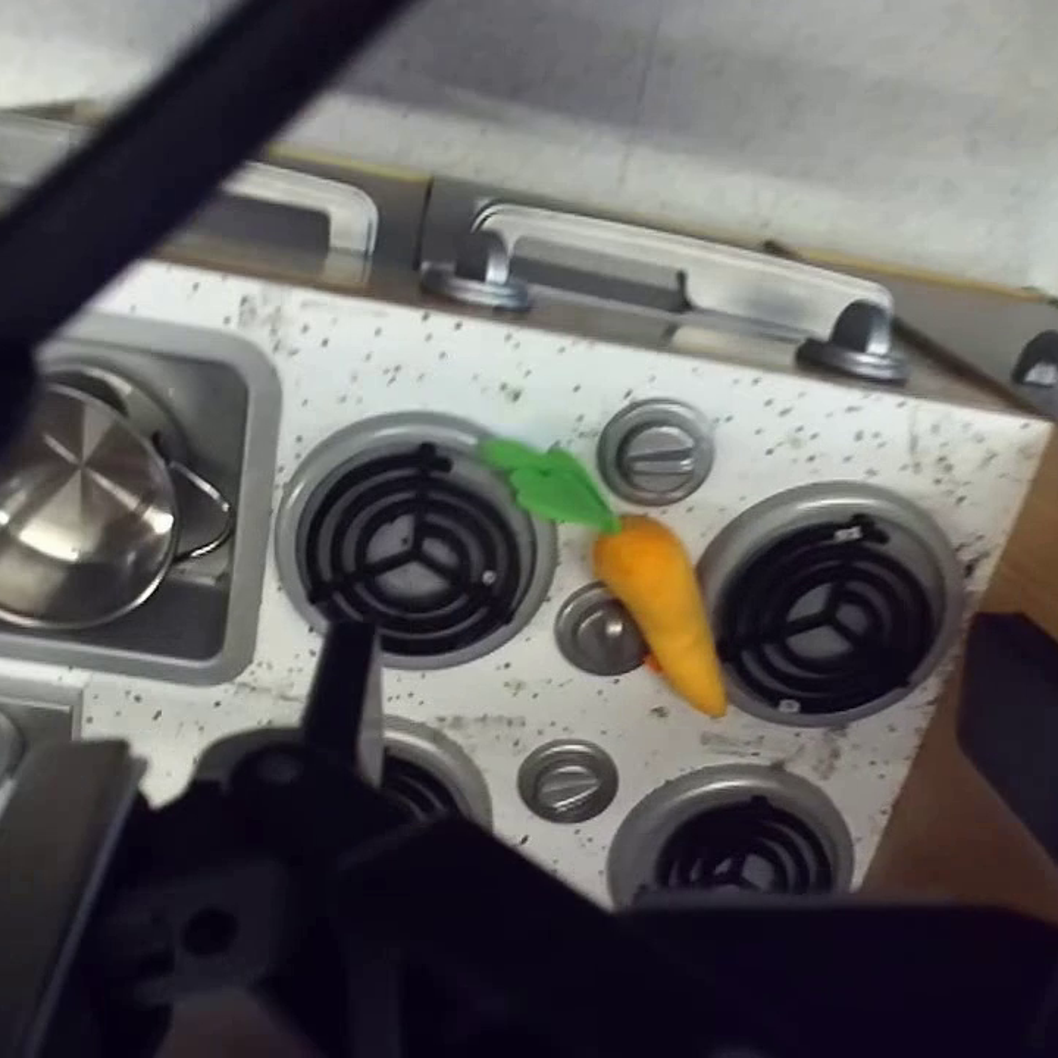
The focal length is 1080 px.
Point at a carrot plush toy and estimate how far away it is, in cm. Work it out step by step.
Position in the image: (638, 556)
Edge pixels: (601, 580), (664, 527)
Apparent size = sqrt((664 - 601)^2 + (580 - 527)^2) = 82 px
Real size ≈ 3.7 cm
Distance from the camera = focal length * real size / apparent size = 1080 * 3.7 / 82 = 48.7 cm
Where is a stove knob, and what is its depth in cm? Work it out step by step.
Position in the image: (657, 435)
Edge pixels: (598, 452), (713, 452)
Apparent size = 713 - 598 = 115 px
Real size ≈ 5.2 cm
Distance from the camera = focal length * real size / apparent size = 1080 * 5.2 / 115 = 48.8 cm
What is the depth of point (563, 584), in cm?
52.2
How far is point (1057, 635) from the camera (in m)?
0.46
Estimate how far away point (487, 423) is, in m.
0.49
